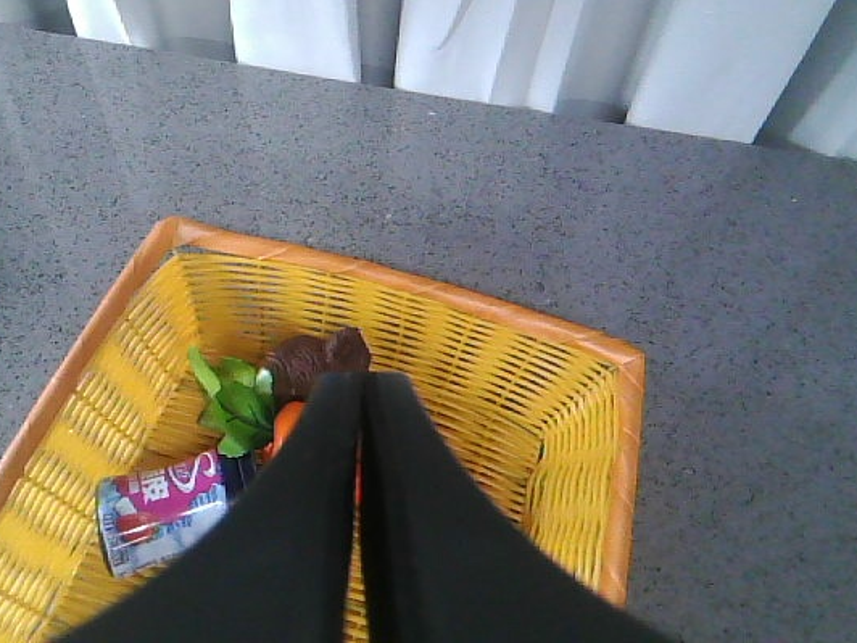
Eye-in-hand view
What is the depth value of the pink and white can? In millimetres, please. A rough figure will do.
381 mm
